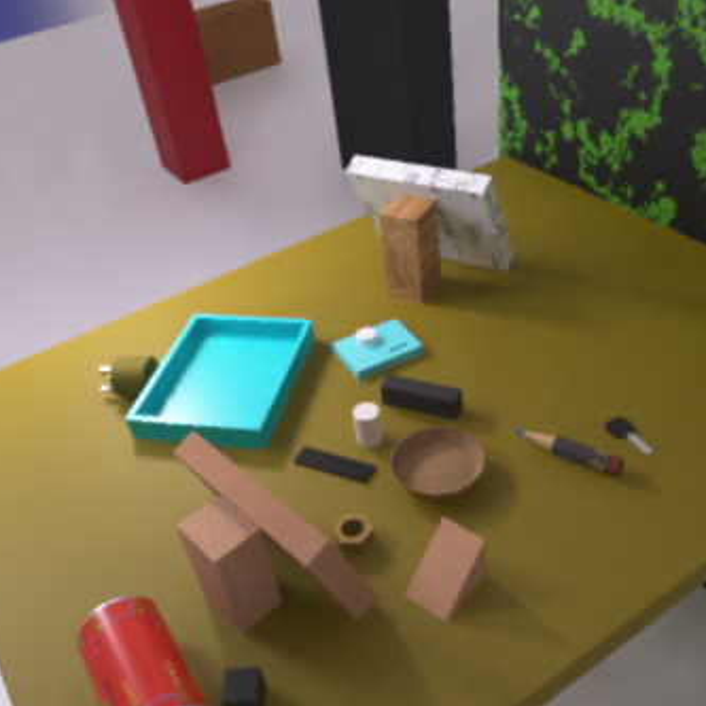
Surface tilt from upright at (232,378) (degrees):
90
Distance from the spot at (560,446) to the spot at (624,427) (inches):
3.0
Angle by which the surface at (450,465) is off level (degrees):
0
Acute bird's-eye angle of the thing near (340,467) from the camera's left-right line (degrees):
27
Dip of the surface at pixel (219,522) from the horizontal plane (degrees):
0
